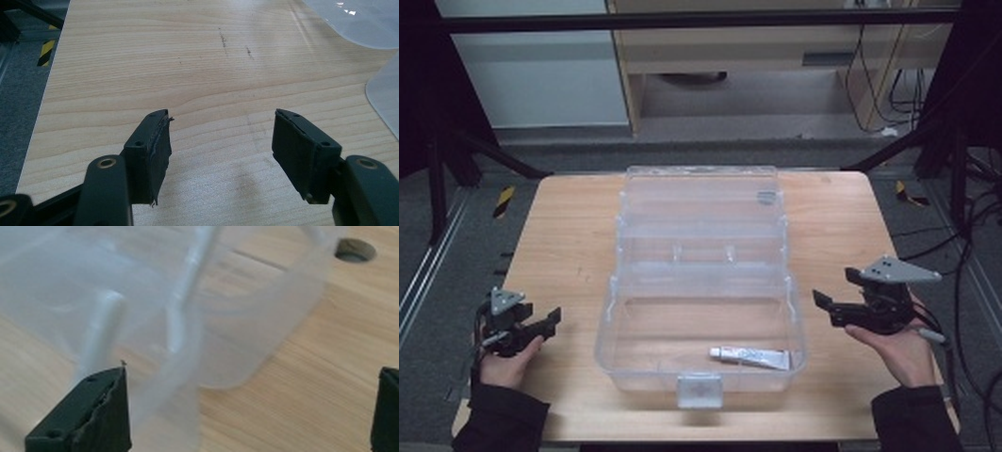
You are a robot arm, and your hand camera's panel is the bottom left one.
The spot at (309, 385) lies at roughly 26 centimeters from the camera.
From the camera's viewpoint, the farther of the box wall at (142, 292) and the spot at (194, 422) is the box wall at (142, 292).
In the real scene, the spot at (325, 339) and the box wall at (142, 292) are separated by 17 centimeters, point to point.
From the viewpoint of this photo, the spot at (363, 283) is 34 centimeters away.
Seen from the camera, the spot at (325, 339) lies at a depth of 29 centimeters.
Of the pair the spot at (222, 352) and the spot at (150, 335), the one farther out is the spot at (150, 335).
Measured from the camera, the spot at (316, 360) is 28 centimeters away.
The spot at (309, 385) and the spot at (316, 360) sit about 3 centimeters from each other.
